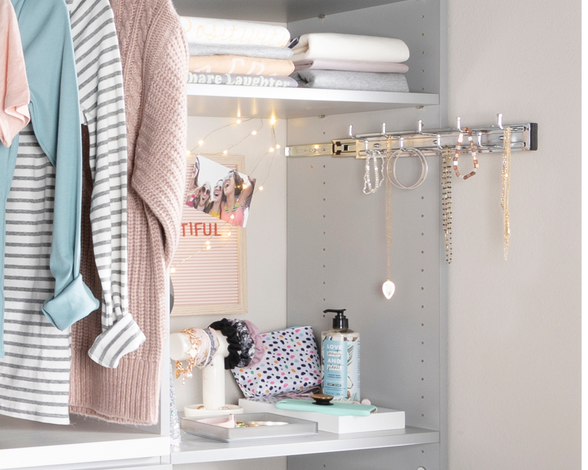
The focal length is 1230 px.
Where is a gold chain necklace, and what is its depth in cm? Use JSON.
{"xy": [389, 225], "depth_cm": 223.7}
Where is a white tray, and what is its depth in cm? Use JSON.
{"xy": [250, 431], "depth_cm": 205.9}
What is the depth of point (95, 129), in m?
1.81
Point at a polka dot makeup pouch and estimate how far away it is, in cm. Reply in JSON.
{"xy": [282, 365], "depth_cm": 234.3}
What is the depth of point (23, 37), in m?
1.77
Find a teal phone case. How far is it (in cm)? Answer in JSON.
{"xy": [326, 407], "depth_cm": 216.2}
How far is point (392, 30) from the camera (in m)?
2.26
